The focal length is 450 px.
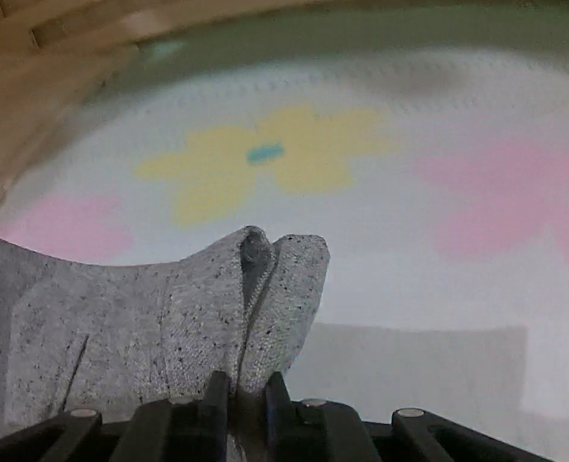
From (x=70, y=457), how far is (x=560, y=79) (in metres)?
0.695

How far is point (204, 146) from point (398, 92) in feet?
0.900

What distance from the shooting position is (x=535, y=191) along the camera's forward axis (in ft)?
1.224

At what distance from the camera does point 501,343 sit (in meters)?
0.264

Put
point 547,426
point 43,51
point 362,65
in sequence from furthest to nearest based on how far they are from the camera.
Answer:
point 43,51
point 362,65
point 547,426

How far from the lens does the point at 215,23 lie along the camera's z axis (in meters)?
0.995

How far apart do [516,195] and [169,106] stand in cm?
57.1

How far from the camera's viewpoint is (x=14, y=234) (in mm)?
523

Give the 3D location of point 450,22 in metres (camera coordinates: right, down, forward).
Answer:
(0.331, -0.417, 0.774)

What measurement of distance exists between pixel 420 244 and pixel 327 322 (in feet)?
0.353

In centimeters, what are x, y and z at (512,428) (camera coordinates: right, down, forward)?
(13.5, 11.0, 21.7)

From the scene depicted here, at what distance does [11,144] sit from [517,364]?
0.837 m

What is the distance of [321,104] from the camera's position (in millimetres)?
602

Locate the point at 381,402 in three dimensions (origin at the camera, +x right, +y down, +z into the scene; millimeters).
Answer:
(61, 103, 253)

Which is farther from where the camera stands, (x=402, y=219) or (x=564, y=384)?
(x=402, y=219)

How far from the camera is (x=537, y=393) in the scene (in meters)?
0.229

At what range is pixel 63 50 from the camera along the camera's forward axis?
1023 millimetres

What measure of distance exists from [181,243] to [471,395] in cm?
29.2

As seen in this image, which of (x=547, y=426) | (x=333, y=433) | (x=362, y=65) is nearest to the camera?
(x=333, y=433)

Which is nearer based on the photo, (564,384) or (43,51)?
(564,384)

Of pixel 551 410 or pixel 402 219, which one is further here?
pixel 402 219

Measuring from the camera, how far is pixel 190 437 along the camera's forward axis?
0.084 meters

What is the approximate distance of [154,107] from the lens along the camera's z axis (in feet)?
2.441
